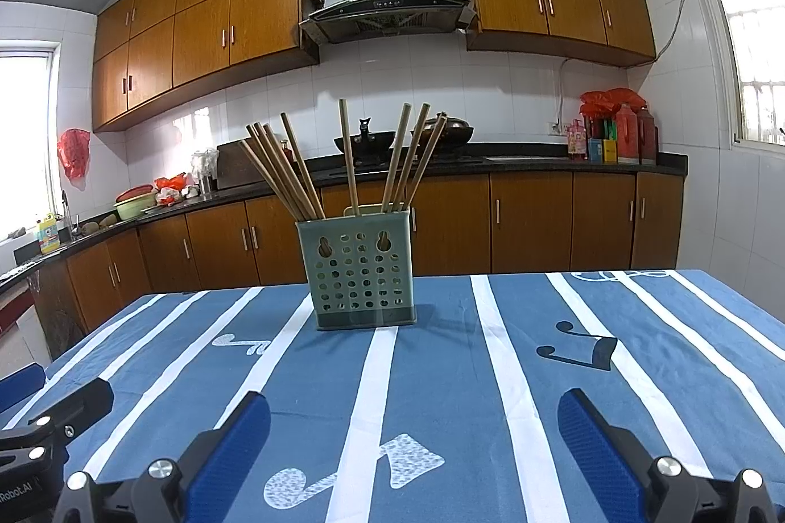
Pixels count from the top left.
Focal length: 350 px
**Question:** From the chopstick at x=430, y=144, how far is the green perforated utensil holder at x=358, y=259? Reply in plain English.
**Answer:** It's about 6.1 inches.

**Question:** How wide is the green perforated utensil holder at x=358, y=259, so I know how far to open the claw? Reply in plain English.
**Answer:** Just about 5.0 inches.

